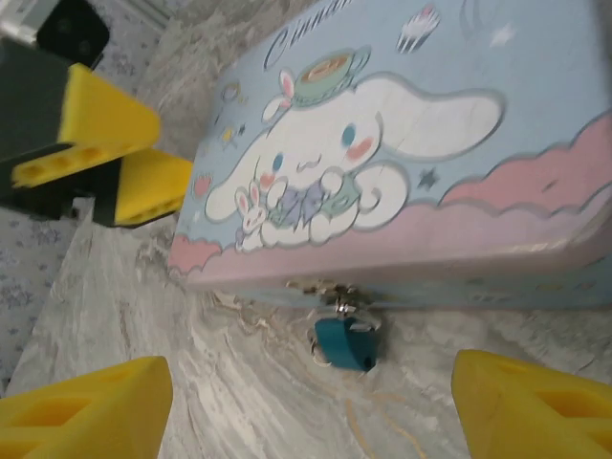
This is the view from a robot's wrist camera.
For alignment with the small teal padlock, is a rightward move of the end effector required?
yes
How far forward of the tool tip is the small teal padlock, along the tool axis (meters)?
0.051 m
